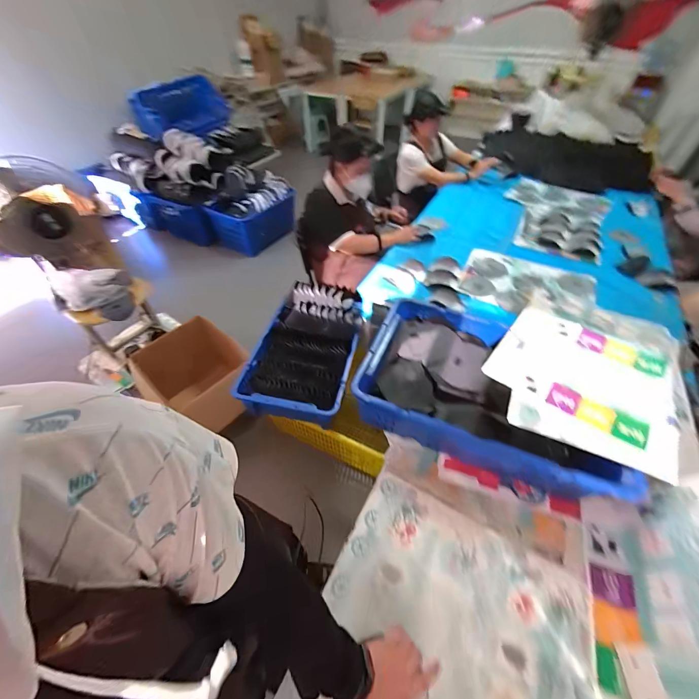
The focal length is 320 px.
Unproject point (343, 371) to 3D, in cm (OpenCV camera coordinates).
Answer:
(-2.5, 9.1, 132.7)

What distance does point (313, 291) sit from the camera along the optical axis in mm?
1521

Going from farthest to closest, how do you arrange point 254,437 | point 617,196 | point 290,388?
point 617,196
point 254,437
point 290,388

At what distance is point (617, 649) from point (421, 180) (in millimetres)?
2469

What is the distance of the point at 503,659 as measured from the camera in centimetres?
60.2

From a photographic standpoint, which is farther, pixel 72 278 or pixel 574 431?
pixel 72 278

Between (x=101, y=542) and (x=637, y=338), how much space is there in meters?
1.257

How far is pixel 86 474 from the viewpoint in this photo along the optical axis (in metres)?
0.188

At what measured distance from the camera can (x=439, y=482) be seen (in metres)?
0.823

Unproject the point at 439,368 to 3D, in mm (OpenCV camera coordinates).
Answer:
(263, 56, 923)

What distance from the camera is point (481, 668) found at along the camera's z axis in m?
0.596

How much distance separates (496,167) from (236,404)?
2.236m

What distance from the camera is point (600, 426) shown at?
2.423ft

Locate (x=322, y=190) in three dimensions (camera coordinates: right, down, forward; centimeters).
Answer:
(-13.8, -80.7, 160.6)

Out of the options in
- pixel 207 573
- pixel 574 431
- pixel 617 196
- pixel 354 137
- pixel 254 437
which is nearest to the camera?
pixel 207 573

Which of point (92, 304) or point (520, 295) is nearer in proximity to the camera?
point (520, 295)

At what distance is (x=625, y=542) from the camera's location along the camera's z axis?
2.470 ft

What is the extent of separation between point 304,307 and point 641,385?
3.913 ft

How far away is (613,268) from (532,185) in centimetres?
100.2

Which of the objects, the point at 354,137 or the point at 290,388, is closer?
the point at 290,388

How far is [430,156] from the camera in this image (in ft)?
6.943

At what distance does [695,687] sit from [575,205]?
2.327 meters

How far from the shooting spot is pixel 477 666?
0.594 meters
